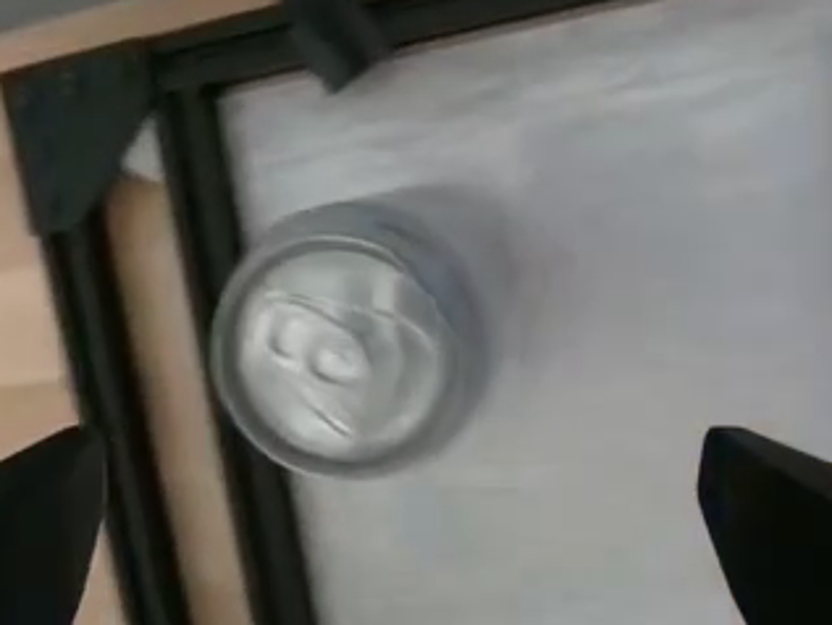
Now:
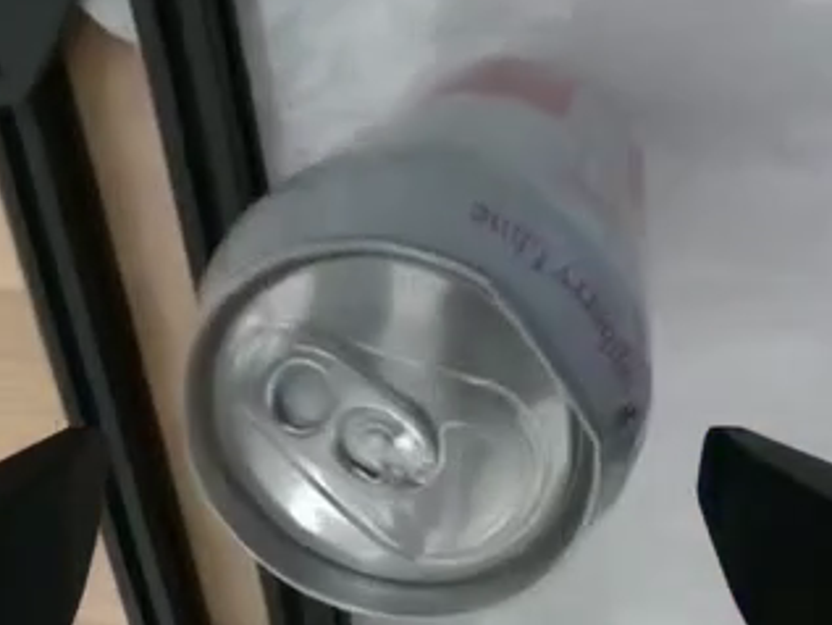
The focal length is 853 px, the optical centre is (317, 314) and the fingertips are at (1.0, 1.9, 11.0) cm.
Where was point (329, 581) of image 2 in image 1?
[311, 467]
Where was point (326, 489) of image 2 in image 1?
[308, 401]
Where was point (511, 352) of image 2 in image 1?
[404, 306]
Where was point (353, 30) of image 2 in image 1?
[314, 173]
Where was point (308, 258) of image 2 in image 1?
[291, 249]
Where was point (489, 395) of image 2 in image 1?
[398, 324]
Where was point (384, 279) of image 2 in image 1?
[332, 270]
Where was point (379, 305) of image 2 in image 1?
[331, 276]
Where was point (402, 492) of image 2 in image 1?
[351, 389]
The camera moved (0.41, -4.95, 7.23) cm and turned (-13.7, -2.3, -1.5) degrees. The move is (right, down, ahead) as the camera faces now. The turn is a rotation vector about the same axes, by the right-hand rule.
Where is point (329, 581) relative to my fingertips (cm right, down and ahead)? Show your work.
In image 1: (311, 467)
Lens distortion: small
Without the rotation = (311, 467) rotated by (13.7, 2.3, 1.5) degrees = (344, 262)
Parallax in y = 262 - 581 = -319 px
Pixels from centre = 262 - 314 = -52 px
Depth = (focal length * move down - pixels from centre * move ahead) / parallax = (853 * (-4.95) - (-52) * 7.23) / (-319) = (-4222.35 - (-375.96)) / (-319) = -3846.39 / (-319) = 12.1 cm
Right of the camera = (x - centre x) * depth / focal length = (329 - 317) * 12.1 / 853 = 0.2 cm
Down from the camera = (y - centre y) * depth / focal length = (581 - 314) * 12.1 / 853 = 3.8 cm
Offset = (right, down, depth) - fingertips = (0.2, 3.8, 12.1) - (1.0, 1.9, 11.0) = (-0.8, 1.9, 1.1) cm
Is that point where the fingertips would close? no
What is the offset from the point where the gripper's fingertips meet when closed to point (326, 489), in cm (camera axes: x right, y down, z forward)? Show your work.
In image 1: (308, 401)
Lens distortion: small
Without the rotation = (308, 401) rotated by (13.7, 2.3, 1.5) degrees = (343, 196)
Parallax in y = 196 - 489 = -293 px
Pixels from centre = 196 - 314 = -118 px
Depth = (focal length * move down - pixels from centre * move ahead) / parallax = (853 * (-4.95) - (-118) * 7.23) / (-293) = (-4222.35 - (-853.14)) / (-293) = -3369.21 / (-293) = 11.5 cm
Right of the camera = (x - centre x) * depth / focal length = (326 - 317) * 11.5 / 853 = 0.1 cm
Down from the camera = (y - centre y) * depth / focal length = (489 - 314) * 11.5 / 853 = 2.4 cm
Offset = (right, down, depth) - fingertips = (0.1, 2.4, 11.5) - (1.0, 1.9, 11.0) = (-0.9, 0.5, 0.5) cm
Is that point where the fingertips would close? yes
